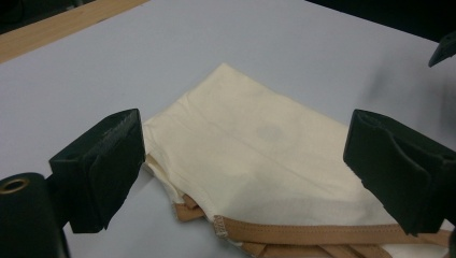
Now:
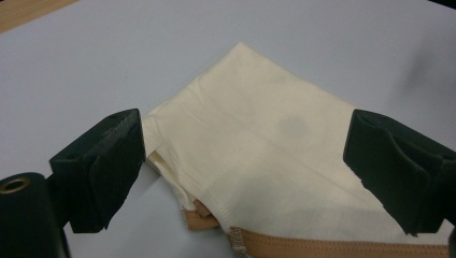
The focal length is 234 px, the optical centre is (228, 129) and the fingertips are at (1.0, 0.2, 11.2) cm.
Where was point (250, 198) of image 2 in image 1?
[231, 191]
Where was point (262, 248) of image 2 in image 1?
[242, 233]
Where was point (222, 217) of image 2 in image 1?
[206, 208]
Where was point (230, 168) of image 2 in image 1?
[214, 168]
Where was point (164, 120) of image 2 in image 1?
[156, 129]
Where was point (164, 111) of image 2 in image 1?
[157, 121]
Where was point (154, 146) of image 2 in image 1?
[148, 150]
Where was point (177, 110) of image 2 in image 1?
[169, 120]
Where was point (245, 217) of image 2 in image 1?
[227, 207]
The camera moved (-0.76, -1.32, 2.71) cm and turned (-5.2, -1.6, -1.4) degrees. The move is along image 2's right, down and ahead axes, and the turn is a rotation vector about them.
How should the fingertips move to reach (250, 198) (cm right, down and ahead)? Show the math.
In image 1: (231, 191)
Lens distortion: small
Without the rotation = (231, 191) rotated by (5.2, 1.6, 1.4) degrees = (236, 169)
Shift in y = 169 − 198 = -29 px
Pixels from centre = 169 − 129 = 40 px
Depth = (focal length × move down − pixels from centre × move ahead) / shift = (234 × (-1.32) − 40 × 2.71) / (-29) = (-308.88 − 108.4) / (-29) = -417.28 / (-29) = 14.4 cm
Right of the camera = (x − centre x) × depth / focal length = (250 − 228) × 14.4 / 234 = 1.4 cm
Down from the camera = (y − centre y) × depth / focal length = (198 − 129) × 14.4 / 234 = 4.2 cm
From the fingertips = (right, down, depth) − fingertips = (1.4, 4.2, 14.4) − (1.0, 0.2, 11.2) = (0.4, 4.0, 3.2) cm
Between the fingers? no
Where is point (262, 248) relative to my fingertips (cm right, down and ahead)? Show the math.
In image 1: (242, 233)
Lens distortion: small
Without the rotation = (242, 233) rotated by (5.2, 1.6, 1.4) degrees = (246, 209)
Shift in y = 209 − 248 = -39 px
Pixels from centre = 209 − 129 = 80 px
Depth = (focal length × move down − pixels from centre × move ahead) / shift = (234 × (-1.32) − 80 × 2.71) / (-39) = (-308.88 − 216.8) / (-39) = -525.68 / (-39) = 13.5 cm
Right of the camera = (x − centre x) × depth / focal length = (262 − 228) × 13.5 / 234 = 2.0 cm
Down from the camera = (y − centre y) × depth / focal length = (248 − 129) × 13.5 / 234 = 6.9 cm
From the fingertips = (right, down, depth) − fingertips = (2.0, 6.9, 13.5) − (1.0, 0.2, 11.2) = (1.0, 6.7, 2.3) cm
Between the fingers? no
